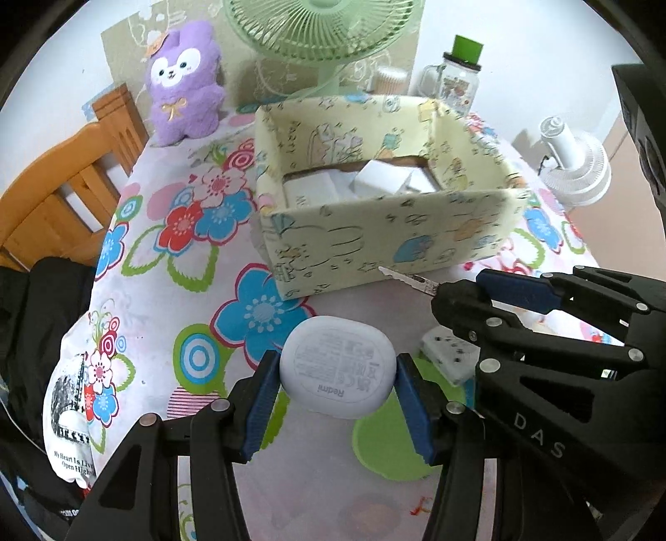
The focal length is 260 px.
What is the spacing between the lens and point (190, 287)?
20.4 cm

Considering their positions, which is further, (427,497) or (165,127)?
(165,127)

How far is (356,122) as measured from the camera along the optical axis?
212 millimetres

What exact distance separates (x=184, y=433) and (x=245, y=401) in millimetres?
26

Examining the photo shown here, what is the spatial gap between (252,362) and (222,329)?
3.7 cm

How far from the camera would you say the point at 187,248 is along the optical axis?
223 millimetres

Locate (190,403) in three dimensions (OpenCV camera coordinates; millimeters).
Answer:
(-113, 87, 161)

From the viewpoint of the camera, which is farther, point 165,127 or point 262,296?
point 165,127

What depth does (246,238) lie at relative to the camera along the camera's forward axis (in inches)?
9.02

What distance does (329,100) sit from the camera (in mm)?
188

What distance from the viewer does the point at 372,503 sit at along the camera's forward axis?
0.14m

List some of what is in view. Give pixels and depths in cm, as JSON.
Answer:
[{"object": "white earbud case", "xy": [337, 375], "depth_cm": 10.2}]

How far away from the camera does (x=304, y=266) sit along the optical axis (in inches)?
6.23

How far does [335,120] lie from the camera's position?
204 millimetres

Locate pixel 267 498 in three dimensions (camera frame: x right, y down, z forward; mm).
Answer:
(-48, 149, 133)

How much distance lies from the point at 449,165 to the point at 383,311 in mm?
169

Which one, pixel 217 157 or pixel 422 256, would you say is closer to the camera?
pixel 422 256

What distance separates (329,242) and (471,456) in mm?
122
